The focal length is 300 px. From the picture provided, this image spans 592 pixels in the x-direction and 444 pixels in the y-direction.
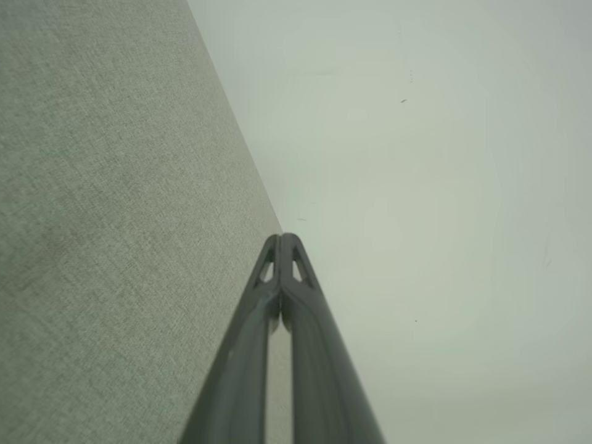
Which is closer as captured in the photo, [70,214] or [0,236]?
[0,236]

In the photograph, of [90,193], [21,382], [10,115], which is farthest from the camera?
[90,193]

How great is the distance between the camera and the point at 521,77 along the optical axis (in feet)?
1.401

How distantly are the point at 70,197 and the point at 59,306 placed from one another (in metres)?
0.057

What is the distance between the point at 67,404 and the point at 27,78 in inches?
6.49

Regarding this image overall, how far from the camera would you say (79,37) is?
0.183 metres

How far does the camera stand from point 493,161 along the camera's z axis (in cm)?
47.9

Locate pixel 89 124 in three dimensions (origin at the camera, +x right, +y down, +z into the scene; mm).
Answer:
(-126, -60, 173)

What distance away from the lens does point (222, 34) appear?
17.48 inches

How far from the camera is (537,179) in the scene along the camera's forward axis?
0.481 metres

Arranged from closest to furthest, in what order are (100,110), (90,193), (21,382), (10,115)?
(21,382)
(10,115)
(90,193)
(100,110)

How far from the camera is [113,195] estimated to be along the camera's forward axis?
0.177 meters

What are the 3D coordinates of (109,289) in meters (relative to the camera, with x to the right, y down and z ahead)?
(-0.105, 0.038, 0.158)

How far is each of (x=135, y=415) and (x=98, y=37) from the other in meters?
0.249

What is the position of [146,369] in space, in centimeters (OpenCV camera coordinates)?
(-9.1, 9.0, 16.8)

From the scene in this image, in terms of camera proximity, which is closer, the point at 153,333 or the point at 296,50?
the point at 153,333

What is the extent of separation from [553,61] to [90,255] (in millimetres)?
585

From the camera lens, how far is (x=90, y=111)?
177 mm

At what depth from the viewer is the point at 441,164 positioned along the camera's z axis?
0.490 m

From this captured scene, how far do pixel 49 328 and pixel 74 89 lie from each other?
0.456ft

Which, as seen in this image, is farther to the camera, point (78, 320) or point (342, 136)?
point (342, 136)

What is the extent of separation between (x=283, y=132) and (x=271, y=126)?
2.3cm

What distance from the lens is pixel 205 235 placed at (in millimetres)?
263
